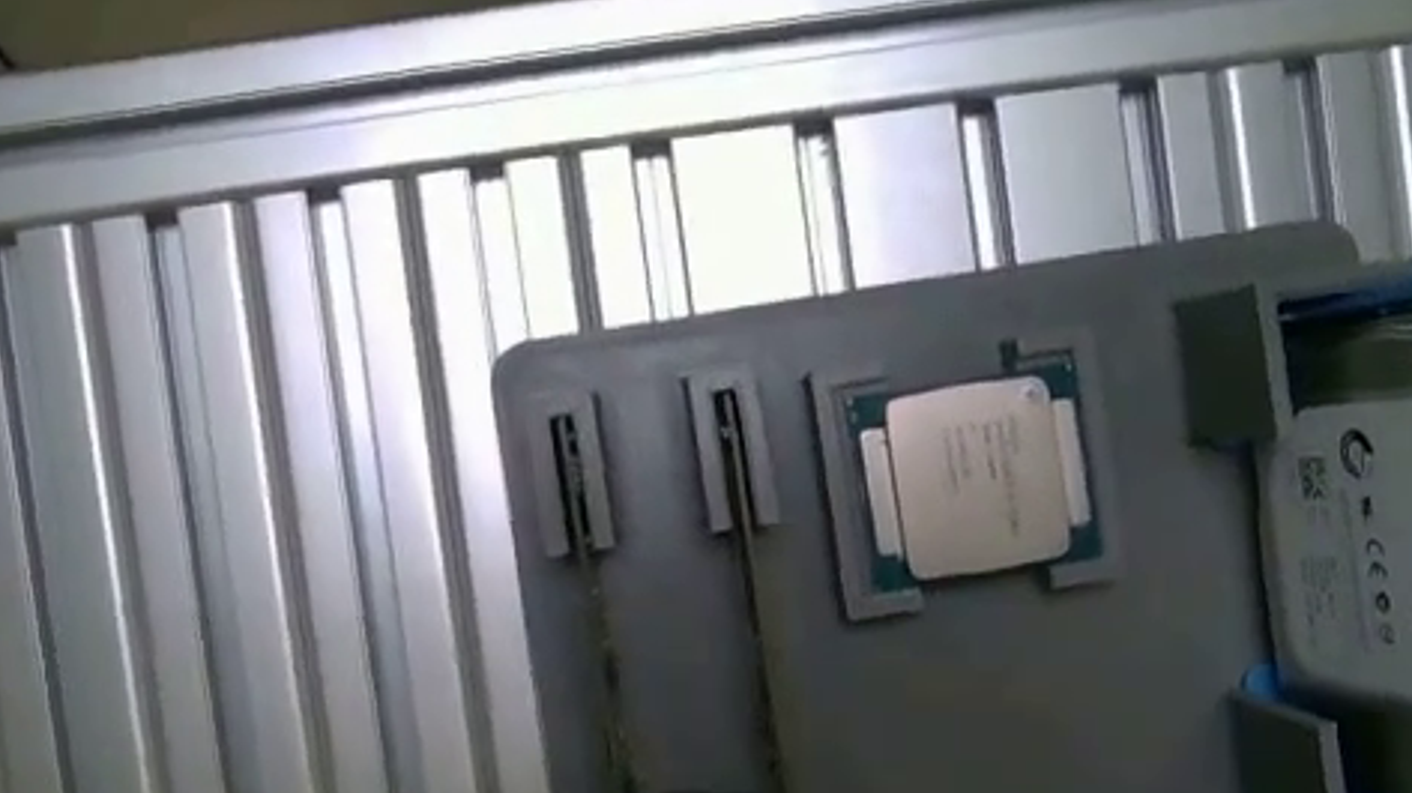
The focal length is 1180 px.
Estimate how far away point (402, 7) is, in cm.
107.9
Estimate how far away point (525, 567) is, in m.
0.28
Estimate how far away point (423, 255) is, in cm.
28.8
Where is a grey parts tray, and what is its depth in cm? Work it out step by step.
Position in the image: (1009, 728)
Edge pixels: (535, 670), (1259, 573)
Span in the image = sqrt((1259 - 535)^2 + (670 - 573)^2) = 730 px
Physical span: about 17.3 cm
Distance = focal length * physical span / span in the image = 1180 * 17.3 / 730 = 28.0 cm
